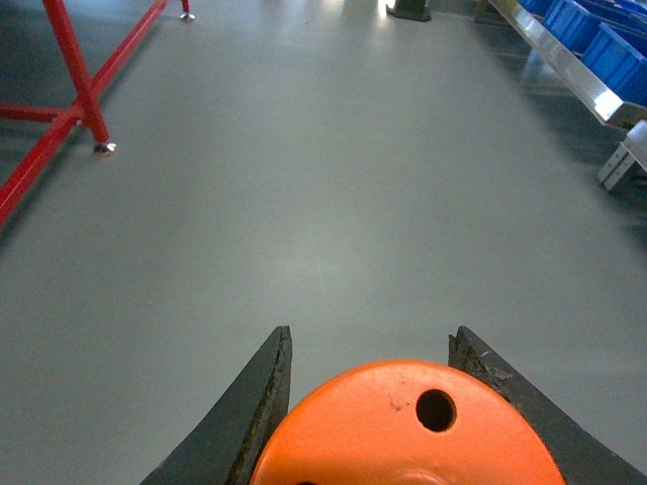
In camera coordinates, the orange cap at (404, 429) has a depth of 0.06 m.
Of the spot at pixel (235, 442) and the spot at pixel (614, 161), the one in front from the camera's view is the spot at pixel (235, 442).
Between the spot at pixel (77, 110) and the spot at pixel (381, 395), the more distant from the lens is the spot at pixel (77, 110).
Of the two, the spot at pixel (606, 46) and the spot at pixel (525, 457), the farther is the spot at pixel (606, 46).
